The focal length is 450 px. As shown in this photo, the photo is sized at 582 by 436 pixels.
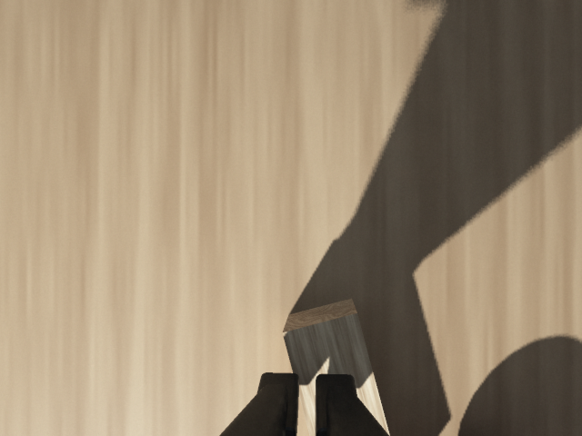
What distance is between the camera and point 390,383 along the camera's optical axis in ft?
0.512

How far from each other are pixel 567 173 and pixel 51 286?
0.614 feet

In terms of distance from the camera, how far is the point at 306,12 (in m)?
0.158

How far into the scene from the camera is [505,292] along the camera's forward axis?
0.153 metres

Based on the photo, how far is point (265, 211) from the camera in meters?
0.159

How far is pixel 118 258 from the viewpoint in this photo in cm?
16.3

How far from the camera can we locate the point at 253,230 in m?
0.160

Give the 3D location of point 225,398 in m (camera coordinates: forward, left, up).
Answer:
(0.160, 0.023, -0.064)

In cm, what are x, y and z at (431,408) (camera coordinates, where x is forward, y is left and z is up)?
(15.5, -4.9, -6.7)

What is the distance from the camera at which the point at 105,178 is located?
16.3cm

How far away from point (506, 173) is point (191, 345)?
0.127m

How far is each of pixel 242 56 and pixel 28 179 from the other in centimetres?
8.8

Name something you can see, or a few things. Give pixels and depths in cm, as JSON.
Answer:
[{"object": "block", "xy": [331, 353], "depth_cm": 13.3}]

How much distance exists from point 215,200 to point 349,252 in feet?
0.168

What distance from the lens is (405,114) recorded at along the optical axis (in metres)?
0.156
